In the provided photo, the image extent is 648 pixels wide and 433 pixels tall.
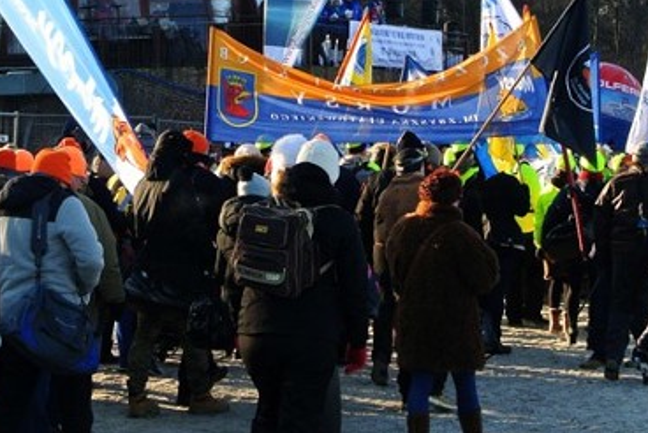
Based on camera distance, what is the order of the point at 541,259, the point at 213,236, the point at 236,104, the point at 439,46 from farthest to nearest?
the point at 439,46
the point at 541,259
the point at 236,104
the point at 213,236

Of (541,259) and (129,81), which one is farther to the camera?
(129,81)

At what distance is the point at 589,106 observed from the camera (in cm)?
1146

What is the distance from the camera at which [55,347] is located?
288 inches

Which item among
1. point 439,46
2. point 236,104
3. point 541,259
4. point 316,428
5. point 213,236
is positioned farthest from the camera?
point 439,46

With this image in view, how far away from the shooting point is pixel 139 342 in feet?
32.4

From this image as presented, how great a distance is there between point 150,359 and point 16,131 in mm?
16094

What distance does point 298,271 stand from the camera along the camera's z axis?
6.76 meters

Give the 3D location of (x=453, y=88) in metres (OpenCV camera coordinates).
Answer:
(1.07, -1.06, 12.43)

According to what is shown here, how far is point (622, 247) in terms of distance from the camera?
1106 cm

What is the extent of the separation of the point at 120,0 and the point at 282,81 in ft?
102

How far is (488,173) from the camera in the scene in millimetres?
14911

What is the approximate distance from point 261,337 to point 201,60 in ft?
109

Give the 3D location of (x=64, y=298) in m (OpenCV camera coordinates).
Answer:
(-1.27, 0.40, 7.37)

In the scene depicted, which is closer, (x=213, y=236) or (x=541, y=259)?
(x=213, y=236)

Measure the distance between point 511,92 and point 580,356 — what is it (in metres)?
2.81

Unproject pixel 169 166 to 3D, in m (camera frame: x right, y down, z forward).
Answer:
(-0.97, -0.32, 9.49)

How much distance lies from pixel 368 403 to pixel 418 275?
230 cm

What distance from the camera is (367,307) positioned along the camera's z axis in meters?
7.05

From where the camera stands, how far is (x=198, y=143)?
38.5 ft

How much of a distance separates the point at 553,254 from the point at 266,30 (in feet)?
14.8

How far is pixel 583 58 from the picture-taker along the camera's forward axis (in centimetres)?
1141

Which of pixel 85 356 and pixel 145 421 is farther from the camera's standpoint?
pixel 145 421
